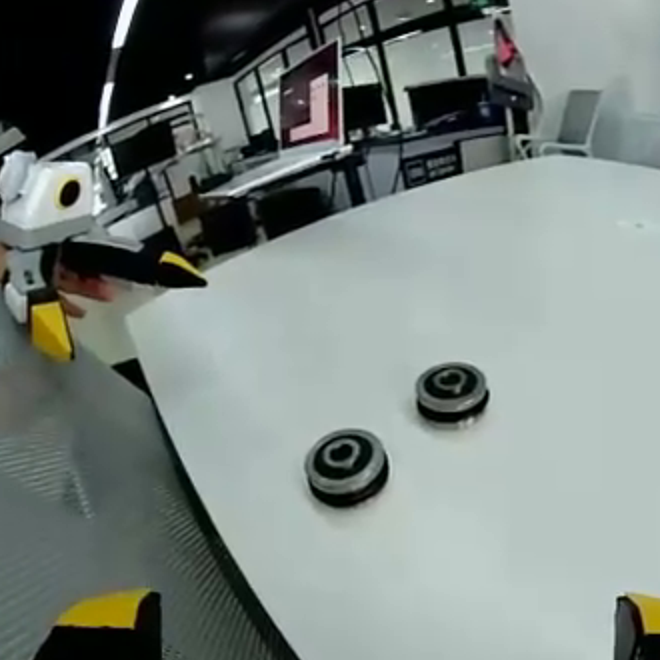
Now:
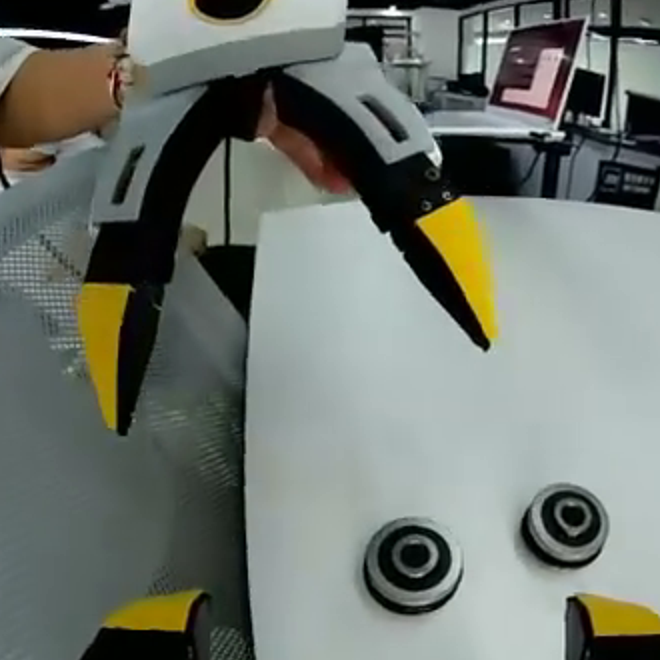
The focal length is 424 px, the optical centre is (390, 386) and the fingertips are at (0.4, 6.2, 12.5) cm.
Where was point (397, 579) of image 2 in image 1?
[333, 473]
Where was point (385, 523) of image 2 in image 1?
[310, 453]
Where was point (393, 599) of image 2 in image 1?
[339, 491]
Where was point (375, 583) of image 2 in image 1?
[320, 487]
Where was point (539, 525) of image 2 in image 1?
[426, 396]
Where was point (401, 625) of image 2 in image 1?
[357, 513]
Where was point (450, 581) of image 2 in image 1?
[374, 456]
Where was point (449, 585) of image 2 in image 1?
[375, 459]
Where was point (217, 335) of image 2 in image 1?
[128, 408]
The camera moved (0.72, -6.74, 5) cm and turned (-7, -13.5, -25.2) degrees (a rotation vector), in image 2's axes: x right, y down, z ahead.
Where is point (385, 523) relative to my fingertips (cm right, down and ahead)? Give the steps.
Same point in image 1: (310, 453)
Lens distortion: small
With the camera's turn undone = (310, 453) rotated by (7, 13.5, 25.2) degrees = (399, 383)
Parallax in y = 383 - 523 = -140 px
Pixels from centre = 383 - 386 = -3 px
Depth = (focal length * move down - pixels from centre * move ahead) / parallax = (424 * (-6.74) - (-3) * 5) / (-140) = (-2857.76 - (-15)) / (-140) = -2842.76 / (-140) = 20.3 cm
Right of the camera ~ -0.3 cm
Down from the camera ~ 6.8 cm
Offset = (right, down, depth) - fingertips = (-0.3, 6.8, 20.3) - (0.4, 6.2, 12.5) = (-0.7, 0.6, 7.8) cm
Would the fingertips close on that exact spot? no
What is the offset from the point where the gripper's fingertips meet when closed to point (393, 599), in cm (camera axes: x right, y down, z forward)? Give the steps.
Same point in image 1: (339, 491)
Lens distortion: too large to triangulate
Depth ~ 16.3 cm
Right of the camera ~ 0.1 cm
Down from the camera ~ 8.9 cm
Offset = (right, down, depth) - fingertips = (0.1, 8.9, 16.3) - (0.4, 6.2, 12.5) = (-0.3, 2.7, 3.8) cm
Would the fingertips close on that exact spot? no
